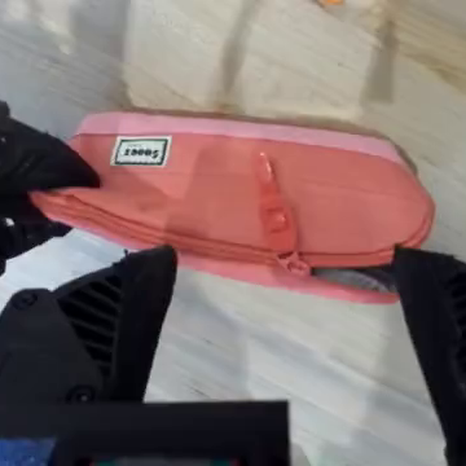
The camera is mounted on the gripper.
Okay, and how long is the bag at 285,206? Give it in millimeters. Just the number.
196
